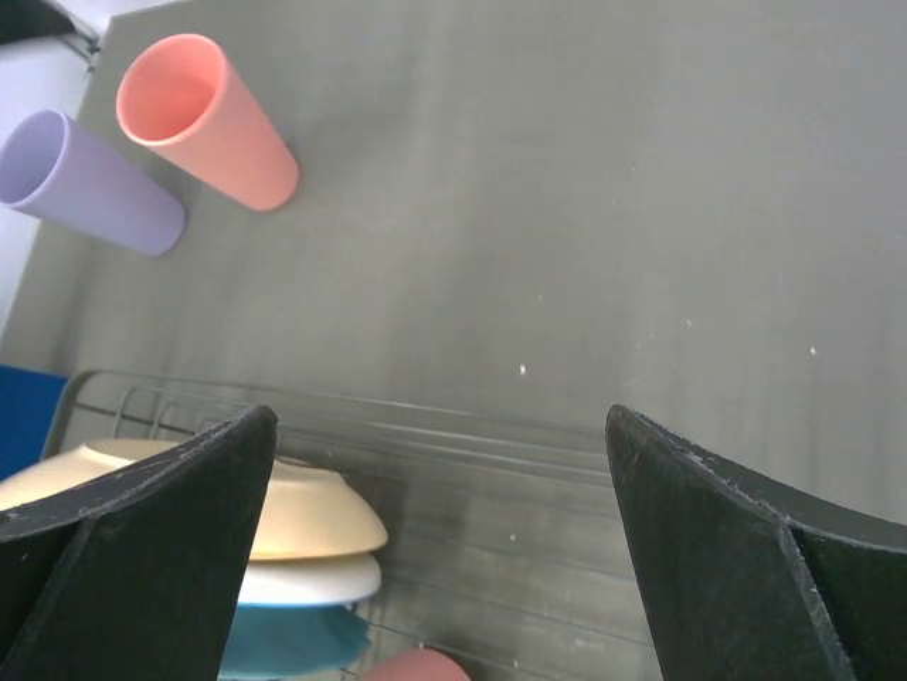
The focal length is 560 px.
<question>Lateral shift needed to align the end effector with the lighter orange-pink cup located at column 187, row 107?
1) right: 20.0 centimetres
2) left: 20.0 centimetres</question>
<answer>2)</answer>
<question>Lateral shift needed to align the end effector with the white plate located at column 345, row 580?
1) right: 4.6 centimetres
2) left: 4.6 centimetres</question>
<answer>2)</answer>
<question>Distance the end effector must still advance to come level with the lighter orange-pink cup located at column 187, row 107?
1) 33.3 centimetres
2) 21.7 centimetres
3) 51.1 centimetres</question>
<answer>1)</answer>
